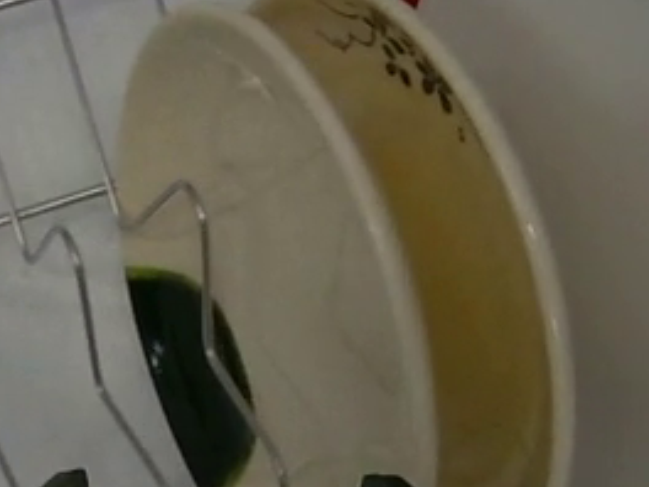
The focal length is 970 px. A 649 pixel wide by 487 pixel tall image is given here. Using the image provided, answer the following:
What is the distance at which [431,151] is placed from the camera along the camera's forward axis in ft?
0.685

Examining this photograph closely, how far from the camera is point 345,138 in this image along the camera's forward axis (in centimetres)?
17.3

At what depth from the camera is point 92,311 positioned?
0.302m

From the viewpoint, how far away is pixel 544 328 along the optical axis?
0.559 feet

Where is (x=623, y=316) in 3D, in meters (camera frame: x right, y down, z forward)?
(0.064, 0.016, 0.213)

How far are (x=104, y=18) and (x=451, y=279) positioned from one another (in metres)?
0.166

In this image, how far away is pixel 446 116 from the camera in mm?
201

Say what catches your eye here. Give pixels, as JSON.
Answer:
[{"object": "cream plate", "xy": [382, 340]}]

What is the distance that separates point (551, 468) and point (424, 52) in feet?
0.263

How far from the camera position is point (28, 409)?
297mm

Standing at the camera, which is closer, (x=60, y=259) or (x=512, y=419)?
(x=512, y=419)

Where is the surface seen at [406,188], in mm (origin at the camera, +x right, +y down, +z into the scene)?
(17, -12, 213)

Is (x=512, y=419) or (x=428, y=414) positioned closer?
(x=428, y=414)

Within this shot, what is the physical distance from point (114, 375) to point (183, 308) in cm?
5.1

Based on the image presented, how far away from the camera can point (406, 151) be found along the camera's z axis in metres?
0.215

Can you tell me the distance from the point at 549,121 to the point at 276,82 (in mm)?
65

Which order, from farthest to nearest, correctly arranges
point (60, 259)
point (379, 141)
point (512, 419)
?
point (60, 259) > point (379, 141) > point (512, 419)

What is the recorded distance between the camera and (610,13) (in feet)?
0.652
